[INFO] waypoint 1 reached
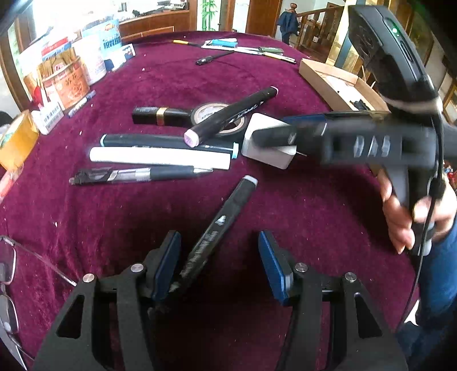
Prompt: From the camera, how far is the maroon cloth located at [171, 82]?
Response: It's about 23.3 centimetres away.

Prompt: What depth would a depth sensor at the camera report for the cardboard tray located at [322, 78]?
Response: Roughly 23.8 centimetres.

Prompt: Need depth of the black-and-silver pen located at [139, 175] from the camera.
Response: About 13.8 centimetres from the camera.

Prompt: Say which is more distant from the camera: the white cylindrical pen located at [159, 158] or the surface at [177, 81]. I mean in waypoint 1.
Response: The surface at [177, 81] is the farther one.

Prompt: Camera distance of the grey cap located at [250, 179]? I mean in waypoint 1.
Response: Roughly 14.4 centimetres from the viewpoint.

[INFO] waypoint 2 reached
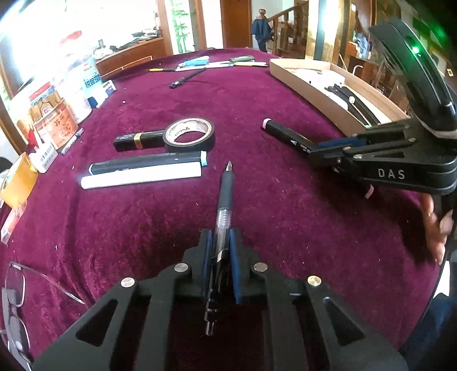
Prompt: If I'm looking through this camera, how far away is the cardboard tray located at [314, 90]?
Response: Its depth is about 22.1 centimetres.

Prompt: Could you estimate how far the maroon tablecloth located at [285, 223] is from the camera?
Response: About 13.1 centimetres.

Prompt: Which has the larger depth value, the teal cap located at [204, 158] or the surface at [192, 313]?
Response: I'd go with the teal cap located at [204, 158].

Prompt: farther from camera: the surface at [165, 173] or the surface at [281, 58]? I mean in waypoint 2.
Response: The surface at [281, 58].

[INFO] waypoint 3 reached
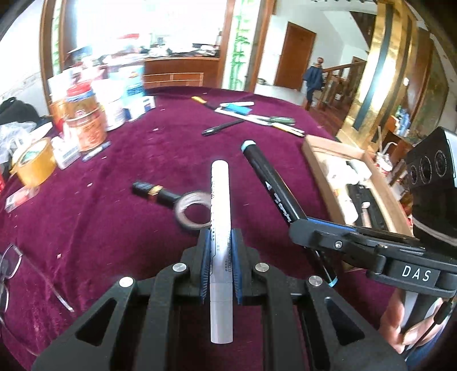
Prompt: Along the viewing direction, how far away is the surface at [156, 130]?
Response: 35.2 centimetres from the camera.

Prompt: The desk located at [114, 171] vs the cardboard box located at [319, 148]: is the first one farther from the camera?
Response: no

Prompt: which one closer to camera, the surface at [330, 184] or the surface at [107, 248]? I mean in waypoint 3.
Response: the surface at [107, 248]

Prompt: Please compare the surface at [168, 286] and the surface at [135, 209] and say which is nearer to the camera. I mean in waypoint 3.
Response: I'd say the surface at [168, 286].

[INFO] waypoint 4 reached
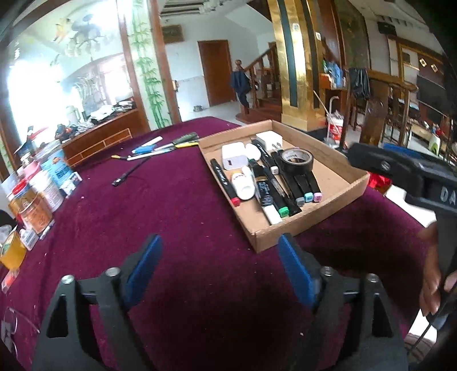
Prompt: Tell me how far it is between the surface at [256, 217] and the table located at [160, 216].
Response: About 14.8 centimetres.

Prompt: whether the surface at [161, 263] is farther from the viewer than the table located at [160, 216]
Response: no

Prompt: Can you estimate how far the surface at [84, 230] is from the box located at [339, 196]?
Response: Somewhere around 41.6 centimetres.

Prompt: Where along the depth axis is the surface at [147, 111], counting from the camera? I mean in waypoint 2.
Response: I'd say 25.6 centimetres.

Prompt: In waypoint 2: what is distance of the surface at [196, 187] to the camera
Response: Roughly 15.8 centimetres from the viewpoint.

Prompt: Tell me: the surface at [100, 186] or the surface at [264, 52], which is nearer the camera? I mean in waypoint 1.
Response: Looks like the surface at [100, 186].

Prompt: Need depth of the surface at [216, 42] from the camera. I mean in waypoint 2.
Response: I'd say 344.3 centimetres.

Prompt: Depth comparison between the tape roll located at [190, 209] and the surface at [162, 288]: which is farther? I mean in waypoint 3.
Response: The more distant is the tape roll located at [190, 209].

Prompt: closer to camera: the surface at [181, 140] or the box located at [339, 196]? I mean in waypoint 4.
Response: The box located at [339, 196] is nearer the lens.

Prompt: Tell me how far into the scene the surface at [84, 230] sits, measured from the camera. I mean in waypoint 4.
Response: 25.7 centimetres or so.

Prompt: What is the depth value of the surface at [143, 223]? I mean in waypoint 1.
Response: About 12.6 centimetres.

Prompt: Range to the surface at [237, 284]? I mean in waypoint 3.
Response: Estimated at 7.4 centimetres.

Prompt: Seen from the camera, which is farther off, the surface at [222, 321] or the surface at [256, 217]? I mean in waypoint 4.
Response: The farther one is the surface at [256, 217].

